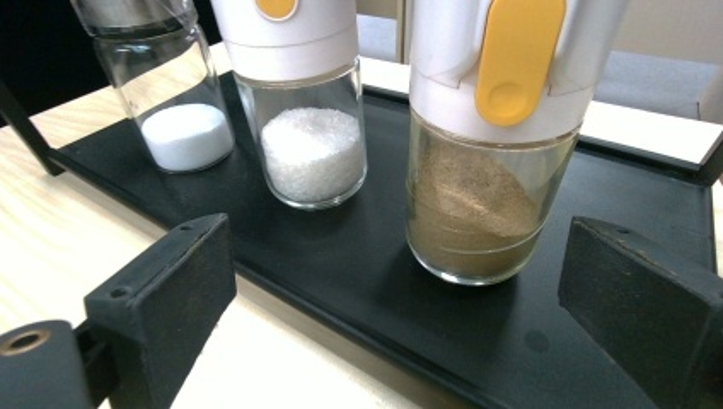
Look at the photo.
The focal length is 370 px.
Of the spot at 481,367 and the spot at 70,287, which sits deeper in the scene? Answer in JSON.

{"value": "spot at 70,287"}

the camera and the spot at 125,40 more than 0.4 m apart? Answer in JSON.

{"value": false}

Tell me if the spot at 416,21 is beyond 0.05 m from the camera. Answer in JSON.

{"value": true}

What distance separates the spot at 41,304 from the camera? Give it in metres. Answer in JSON.

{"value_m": 0.185}

Roughly how far is the spot at 94,234 from the spot at 41,304 in the actual scene? Give it in metres. Answer in JSON.

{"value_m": 0.048}

Say the depth of the spot at 456,288. Give it in metres. Answer in JSON.

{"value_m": 0.171}

